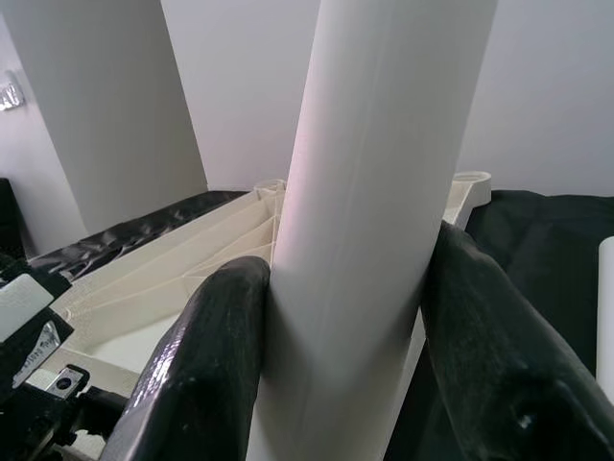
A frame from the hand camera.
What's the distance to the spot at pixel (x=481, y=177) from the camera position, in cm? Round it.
Approx. 51 cm.
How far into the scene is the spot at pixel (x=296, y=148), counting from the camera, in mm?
Approx. 79 mm.
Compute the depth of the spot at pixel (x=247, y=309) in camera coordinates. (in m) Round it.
Approx. 0.07 m.
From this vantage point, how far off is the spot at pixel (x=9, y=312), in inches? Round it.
Approx. 5 in.
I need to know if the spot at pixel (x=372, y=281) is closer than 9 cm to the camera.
Yes.
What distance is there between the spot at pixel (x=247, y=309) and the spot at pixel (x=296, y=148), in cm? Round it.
Approx. 3 cm.
